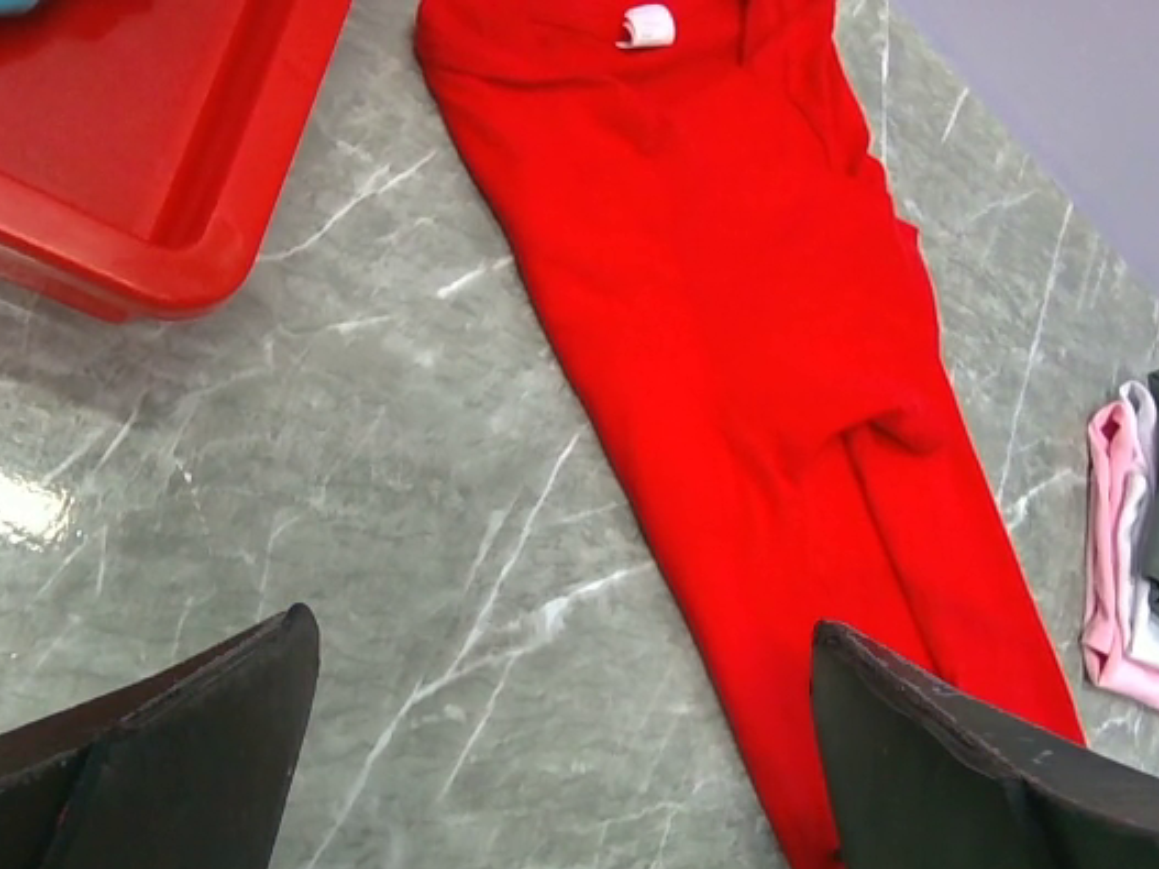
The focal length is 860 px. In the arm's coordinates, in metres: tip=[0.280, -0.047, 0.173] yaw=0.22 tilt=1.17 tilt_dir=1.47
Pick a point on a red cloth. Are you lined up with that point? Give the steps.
Red cloth: pixel (722, 269)
Going straight down, the gripper lands at: (270, 657)
Offset right in the image: about 0.186 m
Offset up in the image: about 0.187 m
Image right, in the arm's axes = (cos(yaw), sin(yaw)) = (cos(0.22), sin(0.22)) = (0.976, 0.218)
Image up, in the arm's axes = (-sin(yaw), cos(yaw)) = (-0.218, 0.976)
Move = offset right * image right + offset up * image up = 0.186 * (0.976, 0.218) + 0.187 * (-0.218, 0.976) = (0.141, 0.223) m
New position = tip + move = (0.280, -0.047) + (0.141, 0.223) = (0.421, 0.176) m
Length of the move = sqrt(0.141^2 + 0.223^2) = 0.264 m
Lined up (within 0.02 m)? 0.264 >= 0.02, so no
